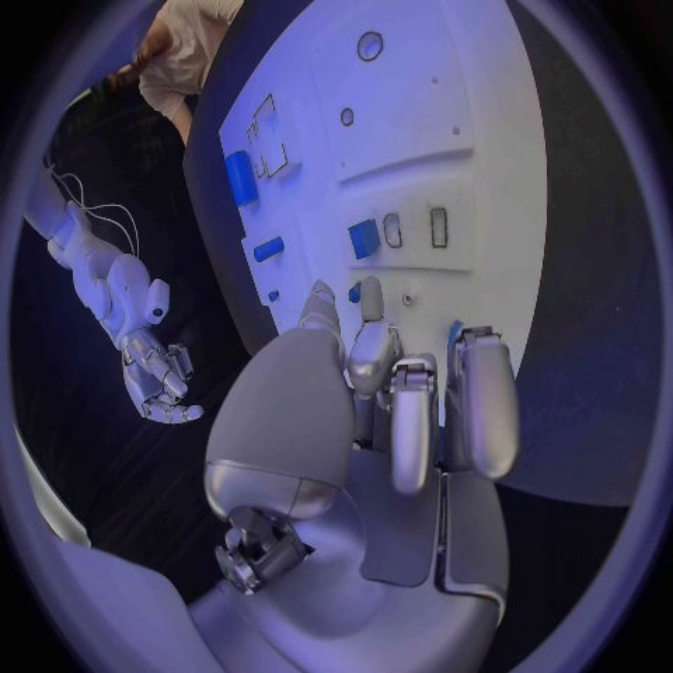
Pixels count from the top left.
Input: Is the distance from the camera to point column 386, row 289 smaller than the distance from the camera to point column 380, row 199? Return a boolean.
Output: false
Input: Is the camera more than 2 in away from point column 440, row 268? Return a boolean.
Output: true
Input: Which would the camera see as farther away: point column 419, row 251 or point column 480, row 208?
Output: point column 419, row 251
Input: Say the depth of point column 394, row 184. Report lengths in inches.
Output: around 4.9 in
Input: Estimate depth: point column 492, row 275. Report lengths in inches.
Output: around 4.4 in
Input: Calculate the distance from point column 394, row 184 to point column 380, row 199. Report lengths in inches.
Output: around 0.6 in
